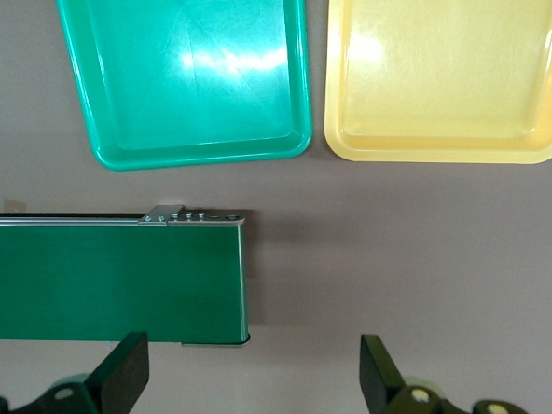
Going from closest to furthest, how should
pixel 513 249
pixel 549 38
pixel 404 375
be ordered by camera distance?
pixel 549 38 → pixel 513 249 → pixel 404 375

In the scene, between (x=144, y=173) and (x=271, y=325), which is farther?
(x=271, y=325)

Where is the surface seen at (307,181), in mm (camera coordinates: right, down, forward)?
(38, -31, 437)

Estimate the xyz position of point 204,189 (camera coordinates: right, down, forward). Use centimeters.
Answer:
(-8.8, -2.1, 44.7)

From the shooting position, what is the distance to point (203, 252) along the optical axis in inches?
15.57

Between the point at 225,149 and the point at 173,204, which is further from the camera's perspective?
the point at 173,204

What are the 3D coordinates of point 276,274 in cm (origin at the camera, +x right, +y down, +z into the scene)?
(0.1, 9.0, 47.7)

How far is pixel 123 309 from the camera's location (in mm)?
421

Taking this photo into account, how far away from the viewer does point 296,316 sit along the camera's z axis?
19.47 inches

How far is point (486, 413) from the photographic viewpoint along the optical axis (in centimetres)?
9.3

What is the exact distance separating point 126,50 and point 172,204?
0.18m

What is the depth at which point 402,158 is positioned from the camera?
1.318 ft

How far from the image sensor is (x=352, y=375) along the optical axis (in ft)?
1.71

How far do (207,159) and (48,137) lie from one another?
0.20 metres

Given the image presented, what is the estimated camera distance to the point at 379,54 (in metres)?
0.39

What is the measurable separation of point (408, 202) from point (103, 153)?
0.37 meters

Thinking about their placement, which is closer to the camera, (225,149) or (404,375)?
(225,149)

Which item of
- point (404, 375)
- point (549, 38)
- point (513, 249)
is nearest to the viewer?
point (549, 38)

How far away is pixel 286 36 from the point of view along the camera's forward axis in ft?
1.28

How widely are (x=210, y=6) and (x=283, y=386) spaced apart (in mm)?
511

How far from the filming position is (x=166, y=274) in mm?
406

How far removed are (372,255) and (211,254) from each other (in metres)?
0.21

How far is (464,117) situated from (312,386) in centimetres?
42.1
